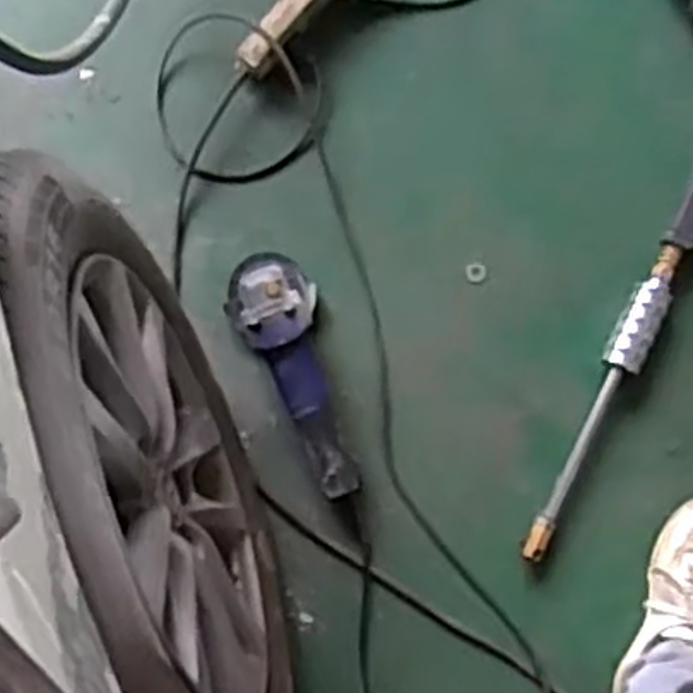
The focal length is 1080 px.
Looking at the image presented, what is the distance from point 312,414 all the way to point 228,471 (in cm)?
13.2

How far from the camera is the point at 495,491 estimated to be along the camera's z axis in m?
1.261

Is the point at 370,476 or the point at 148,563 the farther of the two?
the point at 370,476

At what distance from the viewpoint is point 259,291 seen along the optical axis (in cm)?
125.6

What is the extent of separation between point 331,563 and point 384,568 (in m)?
0.063

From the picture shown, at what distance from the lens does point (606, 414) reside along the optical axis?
1.262 meters

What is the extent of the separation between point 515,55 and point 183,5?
1.421 feet

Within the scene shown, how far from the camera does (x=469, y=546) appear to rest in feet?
4.127

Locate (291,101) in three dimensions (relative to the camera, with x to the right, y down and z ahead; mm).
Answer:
(-65, -291, 1353)

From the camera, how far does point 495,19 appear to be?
134.9 centimetres

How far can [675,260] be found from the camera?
1.266 m

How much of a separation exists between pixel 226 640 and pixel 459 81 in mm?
733

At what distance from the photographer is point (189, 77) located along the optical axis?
139.1cm

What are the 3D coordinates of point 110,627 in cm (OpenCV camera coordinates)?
(-15.5, 18.5, 69.6)

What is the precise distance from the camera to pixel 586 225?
1.295 m

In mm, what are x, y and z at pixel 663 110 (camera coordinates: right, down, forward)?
(375, -274, 1307)

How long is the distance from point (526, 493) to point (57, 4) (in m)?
0.848

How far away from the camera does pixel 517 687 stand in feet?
4.017

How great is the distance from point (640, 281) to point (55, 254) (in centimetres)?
72.1
